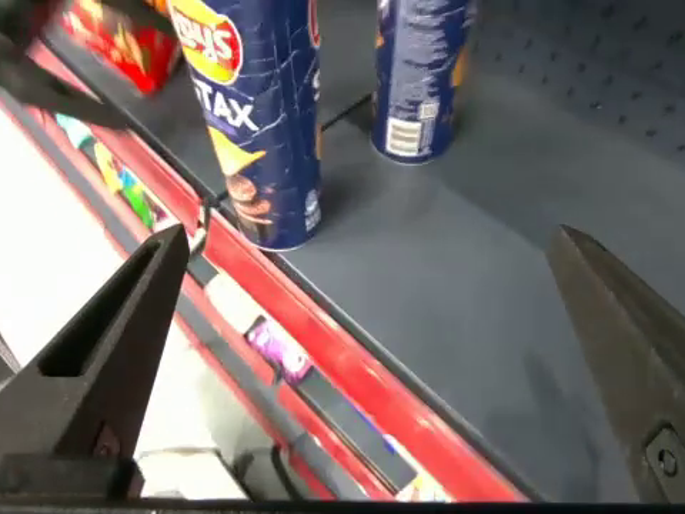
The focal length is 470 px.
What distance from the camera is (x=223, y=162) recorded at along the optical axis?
0.907 feet

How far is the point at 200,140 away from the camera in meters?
0.410

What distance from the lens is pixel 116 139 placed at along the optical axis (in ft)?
1.421

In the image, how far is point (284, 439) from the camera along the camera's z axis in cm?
103.2

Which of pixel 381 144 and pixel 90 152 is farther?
pixel 90 152

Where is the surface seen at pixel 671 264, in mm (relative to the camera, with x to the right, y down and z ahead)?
(225, 6, 326)

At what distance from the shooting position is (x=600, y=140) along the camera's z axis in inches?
15.55

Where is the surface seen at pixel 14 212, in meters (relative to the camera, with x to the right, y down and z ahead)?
(-1.046, -0.143, 1.474)

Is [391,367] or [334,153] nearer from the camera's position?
[391,367]

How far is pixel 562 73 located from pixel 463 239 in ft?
0.622

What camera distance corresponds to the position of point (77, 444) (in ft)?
0.237

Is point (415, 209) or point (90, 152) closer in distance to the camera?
point (415, 209)

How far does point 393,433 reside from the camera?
300mm

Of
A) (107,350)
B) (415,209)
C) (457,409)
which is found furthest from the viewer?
(415,209)

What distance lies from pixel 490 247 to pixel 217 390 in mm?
938

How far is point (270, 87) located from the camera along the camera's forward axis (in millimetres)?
224

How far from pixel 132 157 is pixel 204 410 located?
82.1 cm

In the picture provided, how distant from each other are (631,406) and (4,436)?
0.355 feet

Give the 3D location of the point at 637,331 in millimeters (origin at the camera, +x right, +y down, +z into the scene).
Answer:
(55, 14, 89)

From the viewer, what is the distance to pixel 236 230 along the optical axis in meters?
0.347

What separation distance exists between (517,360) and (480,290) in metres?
0.051

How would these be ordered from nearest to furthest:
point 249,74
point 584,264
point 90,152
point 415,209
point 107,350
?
point 107,350
point 584,264
point 249,74
point 415,209
point 90,152

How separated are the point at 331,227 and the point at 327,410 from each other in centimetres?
39.3
